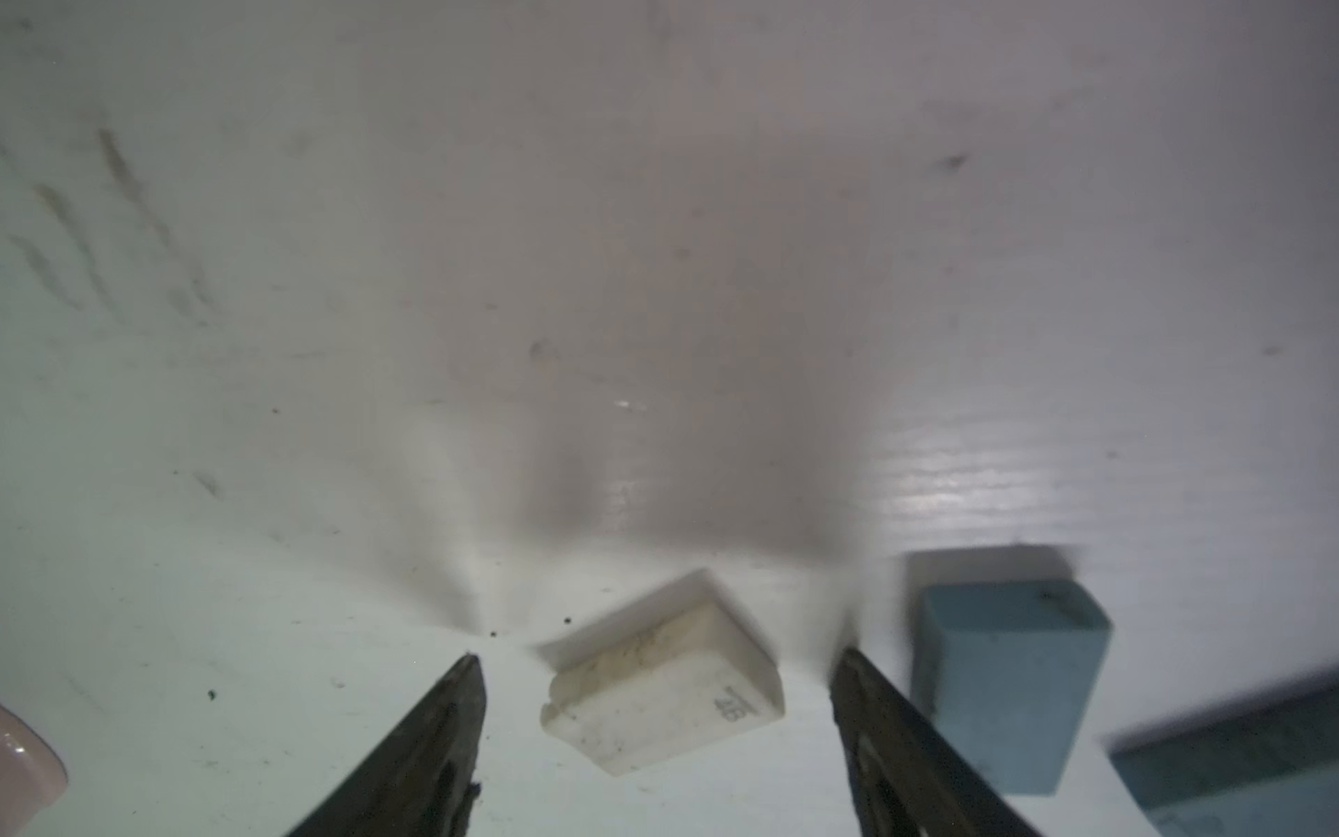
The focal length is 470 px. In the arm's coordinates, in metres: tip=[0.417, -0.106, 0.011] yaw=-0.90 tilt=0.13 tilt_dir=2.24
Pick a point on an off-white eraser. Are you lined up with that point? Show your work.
Off-white eraser: pixel (681, 687)
Where the gripper would land: (662, 679)
Gap right in the image ≈ 0.005 m
Gap up in the image ≈ 0.003 m
Image right, in the arm's axes = (cos(yaw), sin(yaw)) = (cos(-0.90), sin(-0.90)) = (0.622, -0.783)
Image up, in the arm's axes = (-sin(yaw), cos(yaw)) = (0.783, 0.622)
Move = gap right × image right + gap up × image up = 0.005 × (0.622, -0.783) + 0.003 × (0.783, 0.622) = (0.005, -0.002) m
Target = tip + move = (0.417, -0.106) + (0.005, -0.002) = (0.422, -0.108) m
Length of the move = √(0.005² + (-0.002)²) = 0.005 m
Lined up (within 0.02 m)? 0.005 < 0.02, so yes
